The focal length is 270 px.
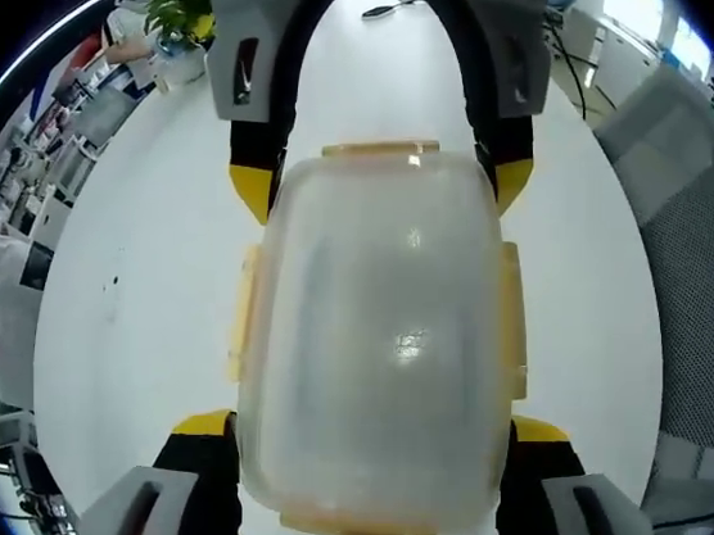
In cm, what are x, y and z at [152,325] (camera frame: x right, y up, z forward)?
(-20.4, -5.1, 20.9)

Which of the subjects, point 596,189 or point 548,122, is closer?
point 596,189

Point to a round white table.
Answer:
(134,282)

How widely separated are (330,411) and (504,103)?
13.8 centimetres

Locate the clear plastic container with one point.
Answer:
(378, 347)

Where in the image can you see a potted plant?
(179, 0)

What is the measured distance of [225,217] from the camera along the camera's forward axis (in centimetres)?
23.5

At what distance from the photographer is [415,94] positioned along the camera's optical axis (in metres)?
0.260

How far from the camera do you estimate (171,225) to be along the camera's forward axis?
0.254 metres

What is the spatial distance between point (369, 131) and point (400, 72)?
140 millimetres

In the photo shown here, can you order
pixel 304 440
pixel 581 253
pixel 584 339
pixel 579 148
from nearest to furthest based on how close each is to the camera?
pixel 304 440
pixel 584 339
pixel 581 253
pixel 579 148

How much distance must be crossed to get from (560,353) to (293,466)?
0.172 meters

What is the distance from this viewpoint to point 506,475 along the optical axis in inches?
2.23

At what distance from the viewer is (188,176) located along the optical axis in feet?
0.934

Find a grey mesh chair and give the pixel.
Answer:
(712,270)

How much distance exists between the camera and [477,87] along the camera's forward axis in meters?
0.079

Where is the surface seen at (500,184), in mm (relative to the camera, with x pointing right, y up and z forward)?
(63, 39, 106)

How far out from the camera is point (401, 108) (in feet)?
0.825

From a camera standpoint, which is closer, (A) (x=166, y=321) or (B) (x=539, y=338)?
(B) (x=539, y=338)

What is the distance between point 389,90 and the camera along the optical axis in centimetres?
27.1
